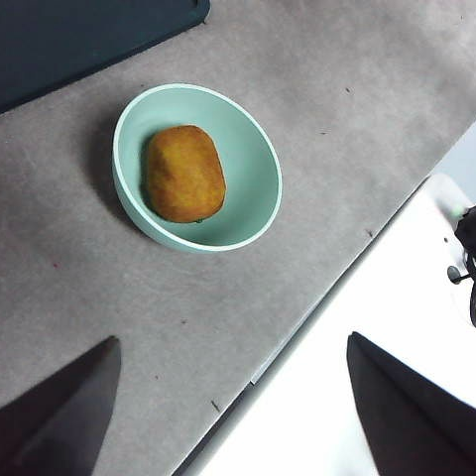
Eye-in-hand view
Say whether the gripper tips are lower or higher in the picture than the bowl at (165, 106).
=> Lower.
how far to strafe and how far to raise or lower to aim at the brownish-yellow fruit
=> 1.4 inches left, 0.0 inches up.
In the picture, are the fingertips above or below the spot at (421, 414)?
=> Above.
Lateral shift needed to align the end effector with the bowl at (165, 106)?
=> 2.0 inches left.
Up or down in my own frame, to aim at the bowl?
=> Up.
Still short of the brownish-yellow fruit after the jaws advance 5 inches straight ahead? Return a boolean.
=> True
